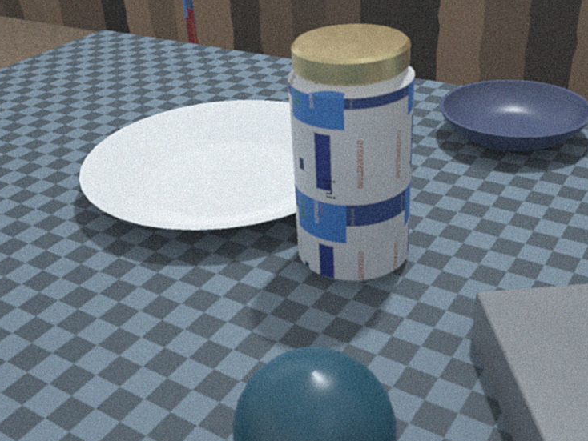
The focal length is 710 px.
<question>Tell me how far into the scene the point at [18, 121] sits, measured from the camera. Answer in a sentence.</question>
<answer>Seen from the camera, the point at [18, 121] lies at a depth of 70.8 cm.</answer>
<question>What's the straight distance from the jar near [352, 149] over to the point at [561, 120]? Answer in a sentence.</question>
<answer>The jar near [352, 149] and the point at [561, 120] sit about 30.1 cm from each other.</answer>
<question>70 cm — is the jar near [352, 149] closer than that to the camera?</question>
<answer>yes</answer>
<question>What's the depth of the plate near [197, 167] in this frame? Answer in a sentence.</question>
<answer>Judging by eye, the plate near [197, 167] is 58.9 cm from the camera.</answer>
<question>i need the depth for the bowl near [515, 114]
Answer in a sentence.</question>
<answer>In camera coordinates, the bowl near [515, 114] has a depth of 64.2 cm.</answer>
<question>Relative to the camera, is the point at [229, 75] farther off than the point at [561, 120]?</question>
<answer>yes</answer>
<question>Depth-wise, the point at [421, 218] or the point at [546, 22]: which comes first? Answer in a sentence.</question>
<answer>Of the point at [421, 218] and the point at [546, 22], nearest the camera position is the point at [421, 218].</answer>
